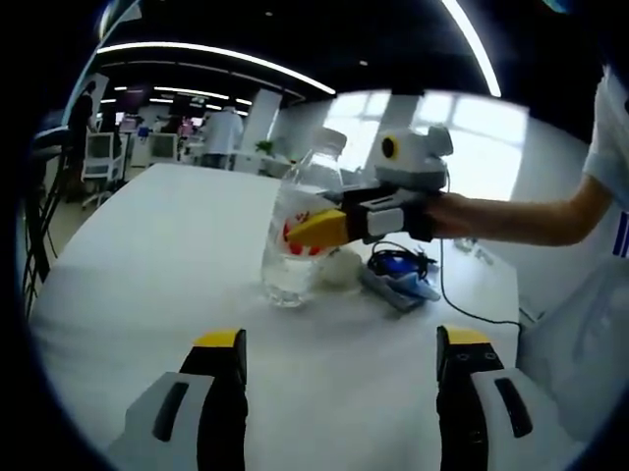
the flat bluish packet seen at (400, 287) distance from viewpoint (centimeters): 29.1
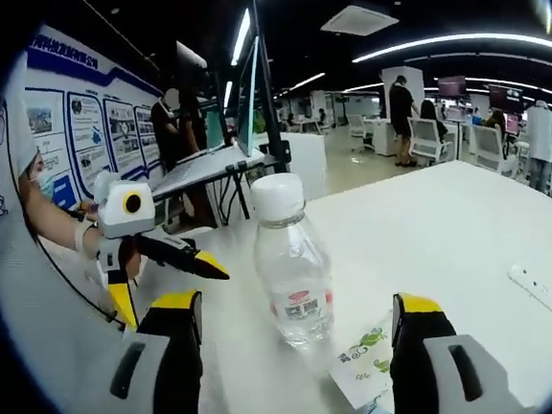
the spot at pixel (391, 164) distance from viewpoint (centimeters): 307.0
